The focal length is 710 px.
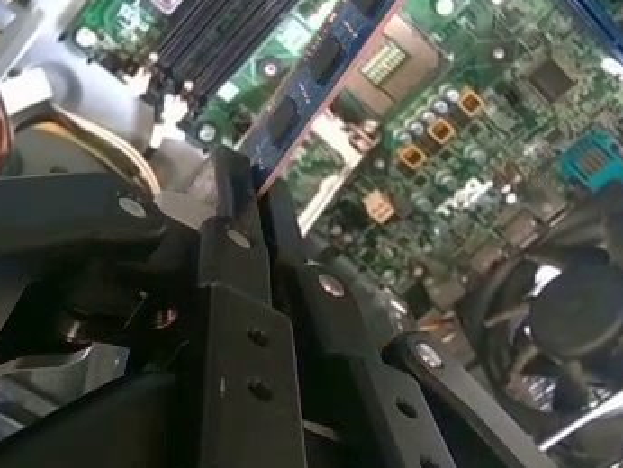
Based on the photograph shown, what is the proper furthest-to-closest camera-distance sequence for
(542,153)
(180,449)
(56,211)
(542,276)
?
1. (542,153)
2. (542,276)
3. (56,211)
4. (180,449)

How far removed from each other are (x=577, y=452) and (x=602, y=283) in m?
0.067

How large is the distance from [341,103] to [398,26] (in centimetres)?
4.4

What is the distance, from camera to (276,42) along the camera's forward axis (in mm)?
323

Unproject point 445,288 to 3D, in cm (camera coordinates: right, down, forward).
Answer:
(6.8, 2.8, 38.3)

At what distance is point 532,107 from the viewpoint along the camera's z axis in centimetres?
35.8

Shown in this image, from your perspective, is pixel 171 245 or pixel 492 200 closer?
pixel 171 245

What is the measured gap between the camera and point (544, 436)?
0.905 ft

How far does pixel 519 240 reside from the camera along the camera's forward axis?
0.395 metres

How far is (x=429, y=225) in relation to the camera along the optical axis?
0.387 m

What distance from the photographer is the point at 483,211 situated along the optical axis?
0.387m

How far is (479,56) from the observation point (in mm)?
340

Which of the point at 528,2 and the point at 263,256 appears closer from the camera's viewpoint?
the point at 263,256

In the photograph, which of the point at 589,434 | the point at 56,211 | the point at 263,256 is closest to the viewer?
the point at 56,211

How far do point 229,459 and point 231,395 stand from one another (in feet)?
0.033

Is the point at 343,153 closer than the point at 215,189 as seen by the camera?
No

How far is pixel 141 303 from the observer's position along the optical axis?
0.108 metres

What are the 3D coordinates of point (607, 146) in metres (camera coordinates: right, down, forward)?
(0.143, -0.043, 0.365)

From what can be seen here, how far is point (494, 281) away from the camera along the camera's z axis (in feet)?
1.129

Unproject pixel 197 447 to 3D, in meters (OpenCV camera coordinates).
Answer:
(-0.011, 0.021, 0.070)

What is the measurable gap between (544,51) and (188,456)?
0.317 metres

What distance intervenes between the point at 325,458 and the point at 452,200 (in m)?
0.306
